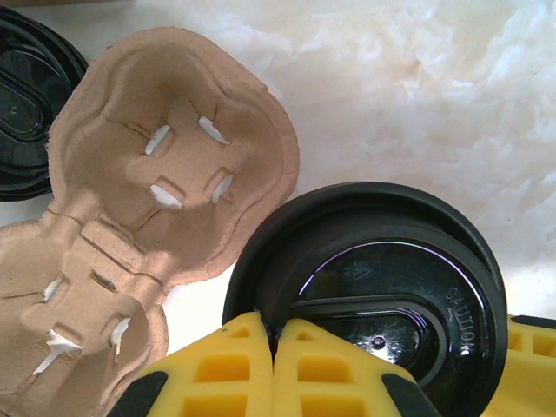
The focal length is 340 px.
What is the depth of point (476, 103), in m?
0.209
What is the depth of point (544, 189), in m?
0.218
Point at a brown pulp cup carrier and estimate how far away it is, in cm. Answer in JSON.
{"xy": [142, 221], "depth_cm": 18.6}
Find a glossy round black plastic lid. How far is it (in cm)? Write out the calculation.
Position in the image: (375, 262)
Endpoints: (258, 228), (507, 335)
Apparent size = sqrt((507 - 258)^2 + (335 - 228)^2) = 271 px
Actual size: about 8.0 cm
Depth = focal length * actual size / apparent size = 340 * 8.0 / 271 = 10.0 cm
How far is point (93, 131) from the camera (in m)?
0.164
